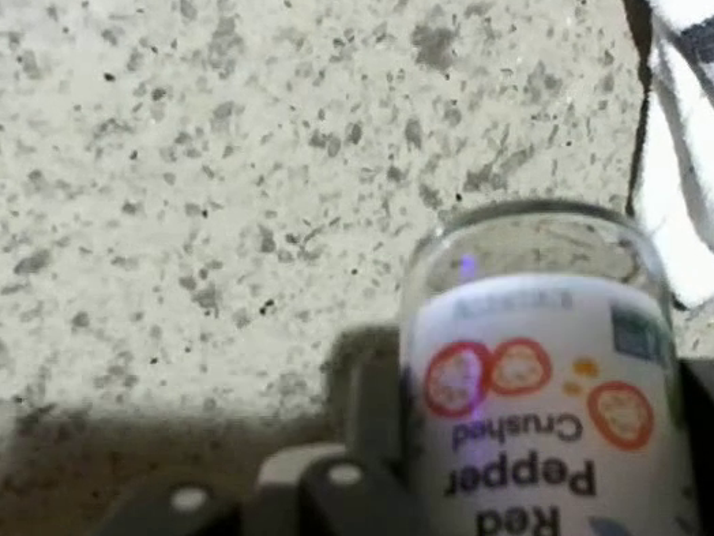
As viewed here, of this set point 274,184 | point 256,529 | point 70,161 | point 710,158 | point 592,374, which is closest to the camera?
point 256,529

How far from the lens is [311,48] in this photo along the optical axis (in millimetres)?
291

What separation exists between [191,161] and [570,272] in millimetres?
158

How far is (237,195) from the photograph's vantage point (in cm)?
29.2

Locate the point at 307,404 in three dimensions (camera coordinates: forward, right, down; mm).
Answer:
(315, -16, 43)

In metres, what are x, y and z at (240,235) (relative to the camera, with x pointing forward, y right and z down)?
(0.295, -0.034, -0.009)

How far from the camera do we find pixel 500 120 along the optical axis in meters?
0.32

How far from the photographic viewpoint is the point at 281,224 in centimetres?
29.9

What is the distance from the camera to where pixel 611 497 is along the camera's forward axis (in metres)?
0.13

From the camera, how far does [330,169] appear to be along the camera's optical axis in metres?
0.30

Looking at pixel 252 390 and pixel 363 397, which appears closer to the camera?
pixel 363 397

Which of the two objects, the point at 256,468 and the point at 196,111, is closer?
the point at 196,111

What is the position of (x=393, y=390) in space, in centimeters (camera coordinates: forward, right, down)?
(15.0, 0.5, 1.9)

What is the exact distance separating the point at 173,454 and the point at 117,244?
2.65 inches

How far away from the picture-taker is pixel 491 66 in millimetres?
315

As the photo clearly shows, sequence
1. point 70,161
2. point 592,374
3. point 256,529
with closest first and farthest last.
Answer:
point 256,529 < point 592,374 < point 70,161

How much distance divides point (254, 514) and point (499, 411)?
1.53 inches

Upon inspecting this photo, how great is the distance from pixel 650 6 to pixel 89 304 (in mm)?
204

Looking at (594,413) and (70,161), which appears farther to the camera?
(70,161)

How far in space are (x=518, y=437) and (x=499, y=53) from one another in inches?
7.90

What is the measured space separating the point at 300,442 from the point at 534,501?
19.1 cm

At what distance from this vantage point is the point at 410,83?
1.004ft

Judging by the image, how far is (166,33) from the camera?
27.5 cm
